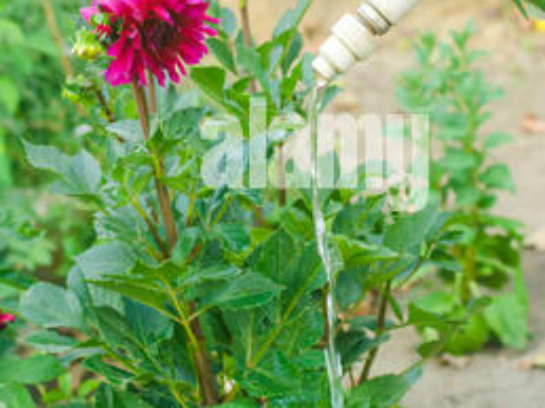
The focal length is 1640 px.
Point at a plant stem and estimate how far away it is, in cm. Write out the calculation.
Pixel: (157, 168)
Edge pixels: (134, 81), (174, 246)
Span in pixels = √((174 − 134)² + (246 − 81)²) = 170 px
True span ≈ 12.7 cm
Depth = focal length × true span / span in pixels = 1640 × 12.7 / 170 = 122.5 cm
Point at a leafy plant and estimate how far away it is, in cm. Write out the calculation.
Pixel: (465, 197)
Edge pixels: (444, 41), (486, 341)
Span in pixels = √((486 − 444)² + (341 − 41)²) = 303 px
True span ≈ 34.3 cm
Depth = focal length × true span / span in pixels = 1640 × 34.3 / 303 = 185.7 cm
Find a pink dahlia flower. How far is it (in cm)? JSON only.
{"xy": [153, 22], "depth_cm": 114.7}
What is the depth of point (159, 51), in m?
1.16
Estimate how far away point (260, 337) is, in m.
1.28
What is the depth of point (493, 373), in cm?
182.2
